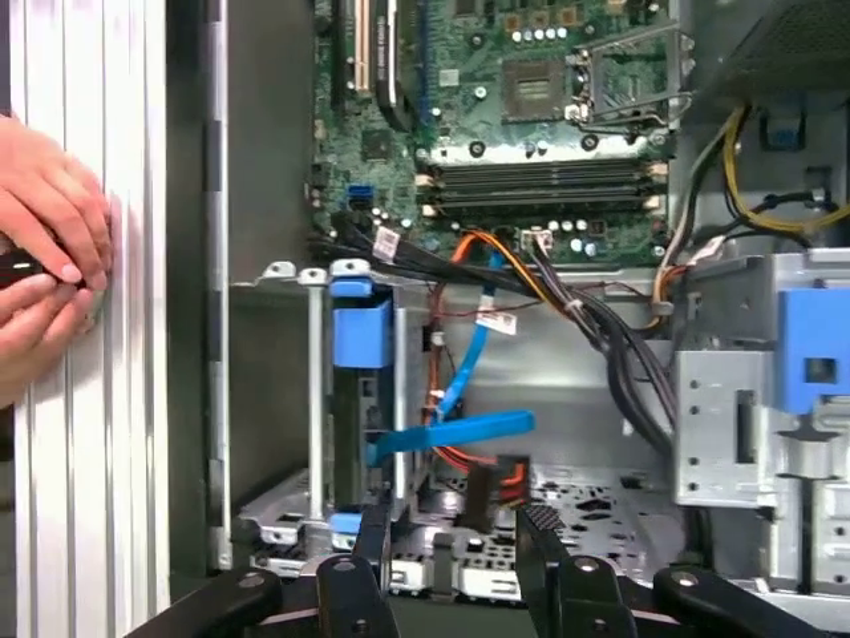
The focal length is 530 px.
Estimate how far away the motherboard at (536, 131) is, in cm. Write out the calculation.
Physical span ≈ 24.9 cm
Edges: (314, 124), (674, 136)
Span in the image = √((674 - 314)² + (136 - 124)²) = 360 px
Distance = focal length × physical span / span in the image = 530 × 24.9 / 360 = 36.7 cm
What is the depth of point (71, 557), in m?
0.457
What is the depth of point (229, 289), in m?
0.241
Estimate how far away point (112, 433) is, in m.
0.448
